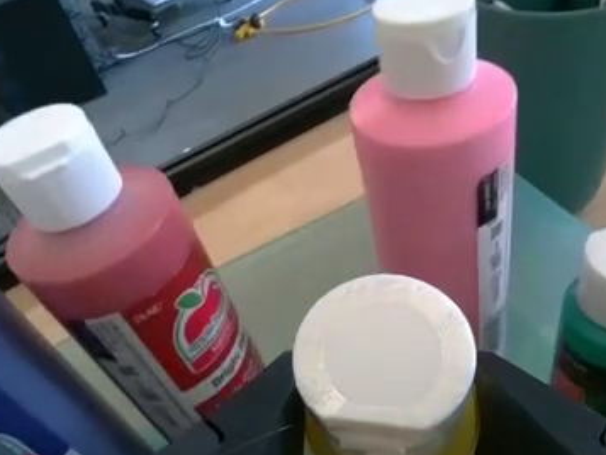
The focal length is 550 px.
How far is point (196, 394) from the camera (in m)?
0.184
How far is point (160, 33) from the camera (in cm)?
290.7
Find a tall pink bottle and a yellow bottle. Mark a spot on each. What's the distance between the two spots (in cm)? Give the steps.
Tall pink bottle: pixel (433, 112), depth ≈ 15.1 cm
Yellow bottle: pixel (384, 359), depth ≈ 8.1 cm
Difference in the image plane ≈ 6.1 cm
Depth difference = 15.1 - 8.1 = 7.0 cm
Straight-line distance = sqrt(difference in the image plane^2 + depth difference^2) = sqrt(6.1^2 + 7.0^2) = 9.3 cm
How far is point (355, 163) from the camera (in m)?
0.381
